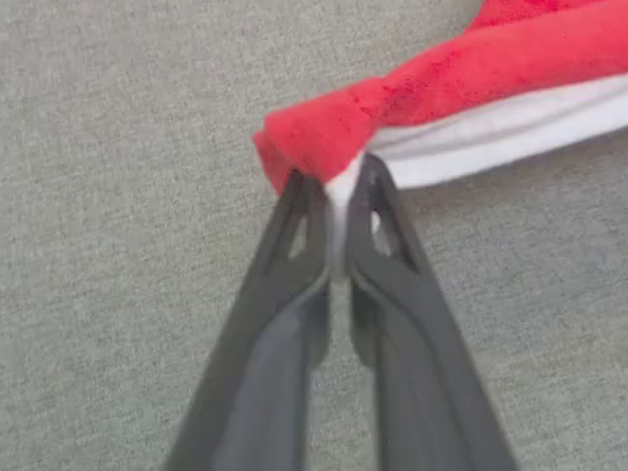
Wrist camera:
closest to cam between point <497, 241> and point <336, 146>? Point <336, 146>.
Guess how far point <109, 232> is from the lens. 220 mm.
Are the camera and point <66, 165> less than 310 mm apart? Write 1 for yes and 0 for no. 1
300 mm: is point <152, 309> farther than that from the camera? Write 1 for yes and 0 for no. 0
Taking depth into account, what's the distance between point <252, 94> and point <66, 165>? 71 mm.
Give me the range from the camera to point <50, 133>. 230 mm.
